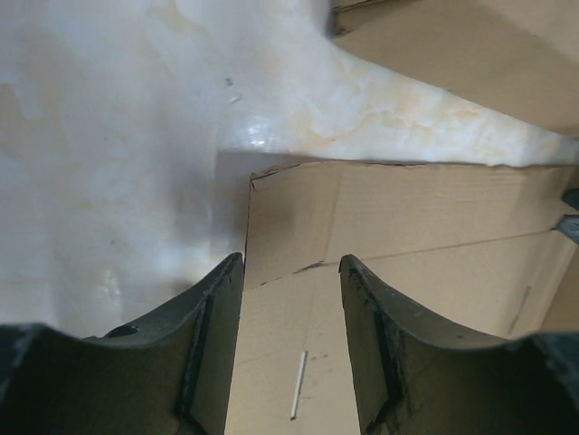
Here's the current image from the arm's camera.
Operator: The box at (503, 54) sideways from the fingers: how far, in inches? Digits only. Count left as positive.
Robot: -3.2
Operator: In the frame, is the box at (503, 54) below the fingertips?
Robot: no
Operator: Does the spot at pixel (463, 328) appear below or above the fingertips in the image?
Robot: below
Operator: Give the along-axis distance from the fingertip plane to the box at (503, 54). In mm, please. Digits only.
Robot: 56
